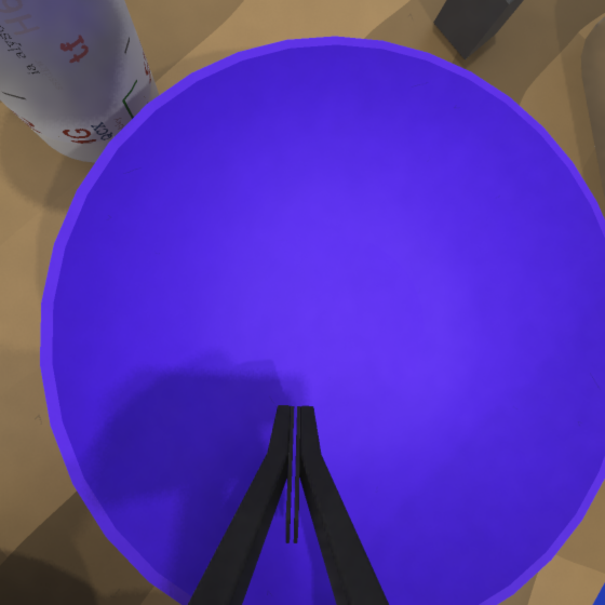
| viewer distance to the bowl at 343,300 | 152 mm. |
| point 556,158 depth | 124 mm. |
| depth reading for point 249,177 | 136 mm. |
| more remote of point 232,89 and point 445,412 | Point 445,412. |
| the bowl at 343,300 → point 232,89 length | 89 mm. |
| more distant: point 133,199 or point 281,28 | Point 281,28. |
